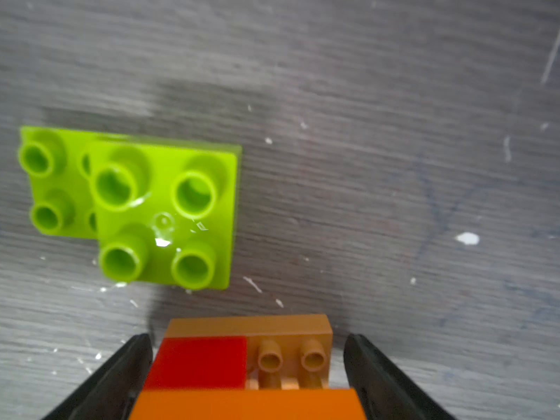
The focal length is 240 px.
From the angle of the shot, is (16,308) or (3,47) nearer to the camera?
(3,47)

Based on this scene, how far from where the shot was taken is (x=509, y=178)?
0.082 metres

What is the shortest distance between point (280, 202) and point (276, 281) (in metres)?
0.029

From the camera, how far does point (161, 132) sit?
70 millimetres

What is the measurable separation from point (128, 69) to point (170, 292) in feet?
0.233

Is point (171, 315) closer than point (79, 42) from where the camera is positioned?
No

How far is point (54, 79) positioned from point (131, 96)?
23mm

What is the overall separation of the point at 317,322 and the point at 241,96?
0.254ft

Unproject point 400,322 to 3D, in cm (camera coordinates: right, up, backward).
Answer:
(4.6, -4.1, -9.7)

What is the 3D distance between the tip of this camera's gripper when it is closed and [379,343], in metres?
0.049

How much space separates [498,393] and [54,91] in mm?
199

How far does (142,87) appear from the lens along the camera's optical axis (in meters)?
0.066

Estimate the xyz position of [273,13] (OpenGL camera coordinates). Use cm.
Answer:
(-0.2, 4.9, -6.4)

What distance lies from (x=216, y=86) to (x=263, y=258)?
2.14 inches

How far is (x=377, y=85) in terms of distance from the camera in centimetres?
7.1

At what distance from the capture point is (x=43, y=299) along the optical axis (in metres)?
0.083

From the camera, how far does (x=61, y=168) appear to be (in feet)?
0.192

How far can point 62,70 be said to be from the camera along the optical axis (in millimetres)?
62

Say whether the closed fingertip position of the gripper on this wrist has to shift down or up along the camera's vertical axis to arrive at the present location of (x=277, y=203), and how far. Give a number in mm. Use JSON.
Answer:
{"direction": "up", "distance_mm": 53}

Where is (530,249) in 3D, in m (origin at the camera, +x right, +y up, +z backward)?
(0.086, -0.013, -0.091)

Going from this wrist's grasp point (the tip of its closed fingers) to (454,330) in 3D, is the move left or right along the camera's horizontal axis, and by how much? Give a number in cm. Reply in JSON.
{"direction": "right", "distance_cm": 7.7}

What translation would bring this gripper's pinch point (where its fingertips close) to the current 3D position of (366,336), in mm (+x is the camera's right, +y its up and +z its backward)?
(44, 4, -3)

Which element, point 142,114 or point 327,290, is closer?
point 142,114

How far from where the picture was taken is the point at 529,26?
70 mm

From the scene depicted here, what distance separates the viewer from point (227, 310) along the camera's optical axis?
0.090 m
